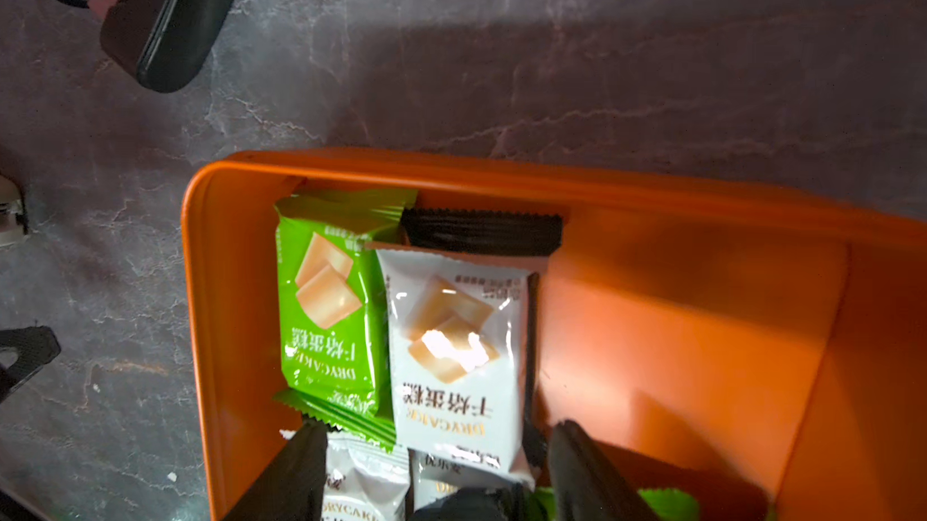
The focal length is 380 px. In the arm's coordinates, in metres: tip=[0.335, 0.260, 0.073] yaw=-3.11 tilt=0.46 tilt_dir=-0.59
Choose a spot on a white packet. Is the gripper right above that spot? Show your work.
White packet: pixel (456, 345)
Going straight down, the gripper lands at: (468, 385)
Offset right in the picture ≈ -0.004 m
Offset up in the picture ≈ 0.012 m
Picture right, in the arm's axes = (cos(yaw), sin(yaw)) = (cos(-3.11), sin(-3.11)) = (-1.000, -0.032)
Picture up, in the arm's axes = (-sin(yaw), cos(yaw)) = (0.032, -1.000)
Move = offset right × picture right + offset up × picture up = -0.004 × (-1.000, -0.032) + 0.012 × (0.032, -1.000) = (0.004, -0.012) m
New position = tip + move = (0.335, 0.260) + (0.004, -0.012) = (0.339, 0.248) m
Distance to move = √(0.004² + (-0.012)²) = 0.013 m
Lined up (within 0.02 m)? 0.013 < 0.02, so yes
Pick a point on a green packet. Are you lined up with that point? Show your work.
Green packet: pixel (329, 303)
Going straight down, the gripper lands at: (468, 385)
Offset right in the picture ≈ -0.050 m
Offset up in the picture ≈ 0.019 m
Picture right, in the arm's axes = (cos(yaw), sin(yaw)) = (cos(-3.11), sin(-3.11)) = (-1.000, -0.032)
Picture up, in the arm's axes = (-sin(yaw), cos(yaw)) = (0.032, -1.000)
Move = offset right × picture right + offset up × picture up = -0.050 × (-1.000, -0.032) + 0.019 × (0.032, -1.000) = (0.051, -0.017) m
New position = tip + move = (0.335, 0.260) + (0.051, -0.017) = (0.386, 0.243) m
Distance to move = √(0.051² + (-0.017)²) = 0.054 m
Lined up (within 0.02 m)? 0.054 ≥ 0.02, so no
